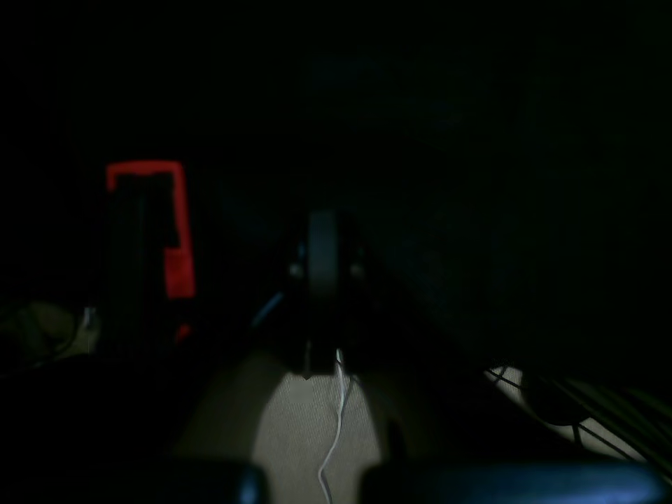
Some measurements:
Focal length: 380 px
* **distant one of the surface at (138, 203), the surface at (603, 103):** The surface at (603, 103)
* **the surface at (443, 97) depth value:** 15.8 cm
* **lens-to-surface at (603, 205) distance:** 17.1 cm
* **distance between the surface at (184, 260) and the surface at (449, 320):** 11.8 cm
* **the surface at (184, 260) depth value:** 15.2 cm
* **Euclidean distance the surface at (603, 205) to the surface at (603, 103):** 4.3 cm
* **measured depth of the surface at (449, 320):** 17.3 cm
